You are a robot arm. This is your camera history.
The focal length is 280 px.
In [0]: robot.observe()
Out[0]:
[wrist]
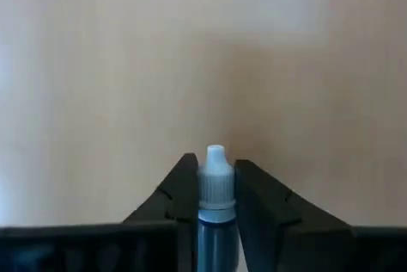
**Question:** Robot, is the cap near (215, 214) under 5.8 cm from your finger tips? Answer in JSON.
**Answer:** {"value": true}

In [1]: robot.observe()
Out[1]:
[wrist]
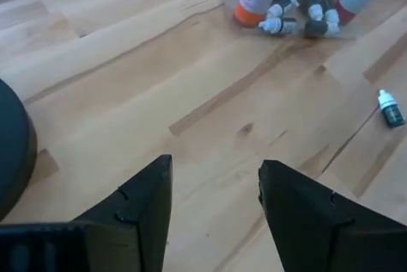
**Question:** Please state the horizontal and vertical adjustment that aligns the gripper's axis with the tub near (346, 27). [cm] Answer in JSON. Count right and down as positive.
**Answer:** {"right_cm": 20, "down_cm": -5}

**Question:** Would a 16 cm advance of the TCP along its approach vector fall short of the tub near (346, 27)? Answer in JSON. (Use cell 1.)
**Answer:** {"value": true}

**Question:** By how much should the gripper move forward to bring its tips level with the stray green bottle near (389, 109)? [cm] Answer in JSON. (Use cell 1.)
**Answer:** {"value_cm": 22}

